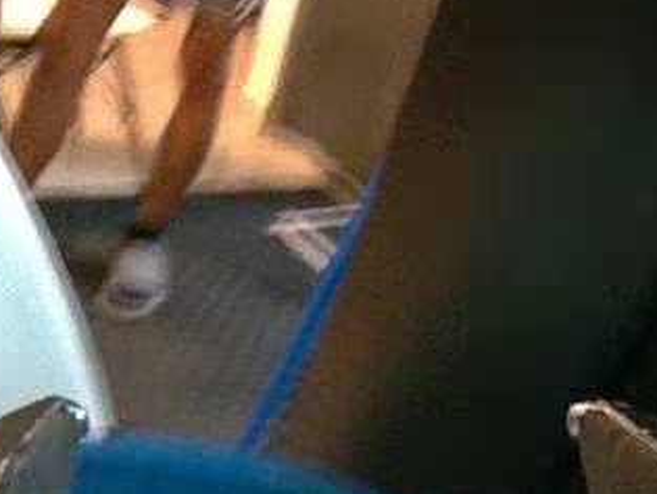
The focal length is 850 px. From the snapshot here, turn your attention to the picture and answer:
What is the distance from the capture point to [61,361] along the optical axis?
0.423 meters

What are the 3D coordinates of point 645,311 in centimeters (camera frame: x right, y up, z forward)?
(12.9, -2.7, 35.5)

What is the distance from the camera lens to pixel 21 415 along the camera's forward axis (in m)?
0.097

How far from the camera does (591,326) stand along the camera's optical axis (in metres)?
0.372

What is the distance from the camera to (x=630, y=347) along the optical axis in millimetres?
361

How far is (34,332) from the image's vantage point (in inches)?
16.12

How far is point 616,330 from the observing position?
1.191ft

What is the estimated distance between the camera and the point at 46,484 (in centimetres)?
9.3

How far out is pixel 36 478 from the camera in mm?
88

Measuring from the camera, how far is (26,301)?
1.323 ft
